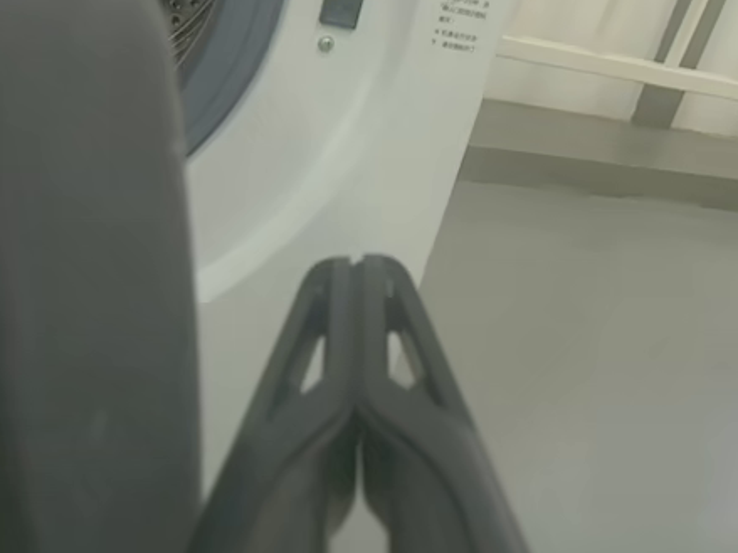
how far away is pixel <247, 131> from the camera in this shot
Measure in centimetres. about 46.7 cm
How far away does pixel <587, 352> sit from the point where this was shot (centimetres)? about 108.9 cm
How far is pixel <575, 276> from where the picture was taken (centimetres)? about 125.1 cm
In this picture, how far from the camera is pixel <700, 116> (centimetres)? about 177.7 cm
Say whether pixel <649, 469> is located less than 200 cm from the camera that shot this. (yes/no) yes
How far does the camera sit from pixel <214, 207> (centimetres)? about 48.3 cm
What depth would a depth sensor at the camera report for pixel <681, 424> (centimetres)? about 100.5 cm
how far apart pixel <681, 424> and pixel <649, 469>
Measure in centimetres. about 11.0 cm
